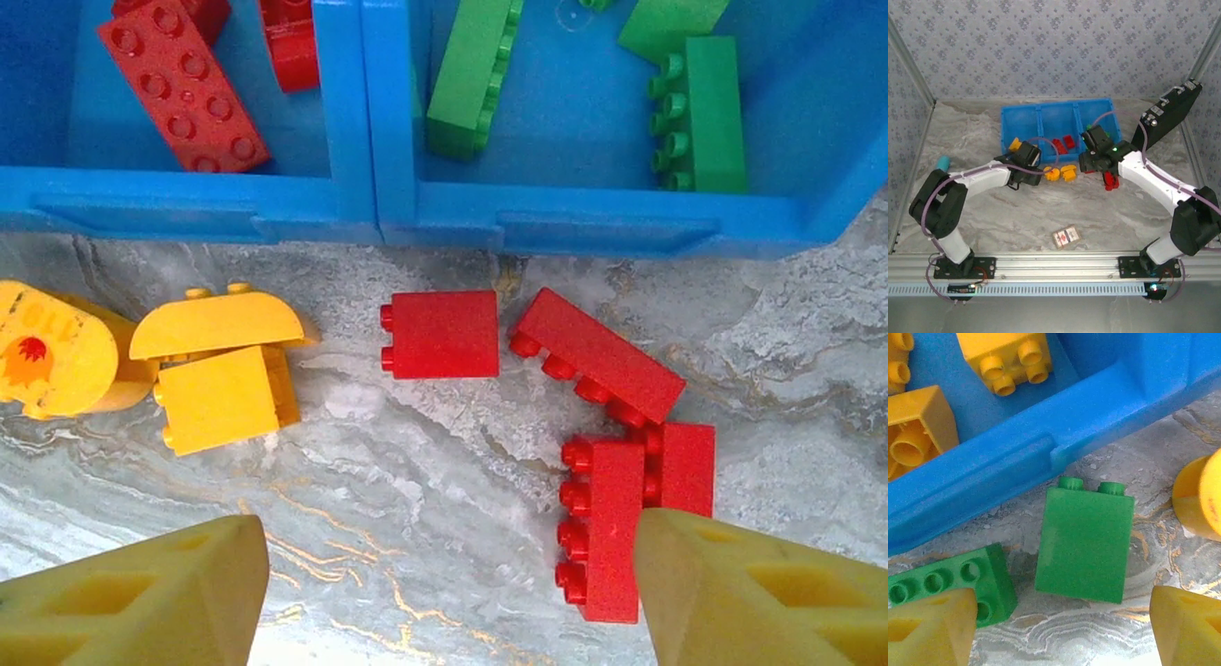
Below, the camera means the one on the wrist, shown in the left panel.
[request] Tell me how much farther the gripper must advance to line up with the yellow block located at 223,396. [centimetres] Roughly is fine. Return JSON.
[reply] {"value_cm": 10}
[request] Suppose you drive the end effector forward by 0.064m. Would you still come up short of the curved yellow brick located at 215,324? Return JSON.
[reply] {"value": true}
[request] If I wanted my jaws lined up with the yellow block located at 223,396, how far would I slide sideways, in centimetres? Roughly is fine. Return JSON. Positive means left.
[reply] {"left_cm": 8}
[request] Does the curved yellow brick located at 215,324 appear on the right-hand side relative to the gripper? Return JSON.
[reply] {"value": false}
